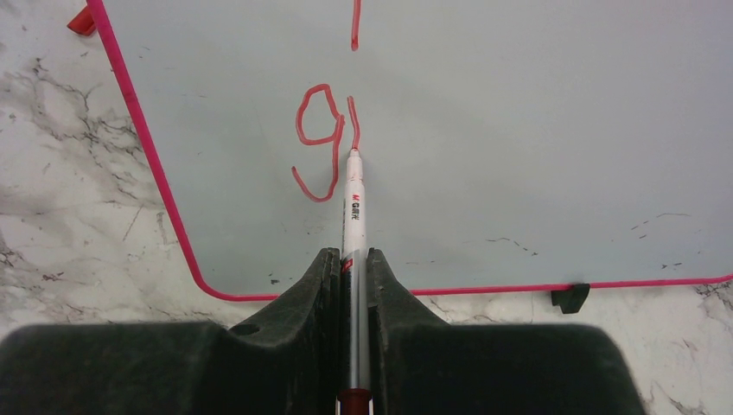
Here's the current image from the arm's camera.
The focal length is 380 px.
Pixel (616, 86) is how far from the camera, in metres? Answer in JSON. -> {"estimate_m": 0.184}
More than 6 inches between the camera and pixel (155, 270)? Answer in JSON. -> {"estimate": true}
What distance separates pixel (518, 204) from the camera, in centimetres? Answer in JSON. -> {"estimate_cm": 22.7}
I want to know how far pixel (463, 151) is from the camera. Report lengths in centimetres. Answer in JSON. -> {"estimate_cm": 20.1}
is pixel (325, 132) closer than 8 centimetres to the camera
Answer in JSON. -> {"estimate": false}
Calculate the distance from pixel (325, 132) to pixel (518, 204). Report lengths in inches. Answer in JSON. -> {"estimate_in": 4.9}
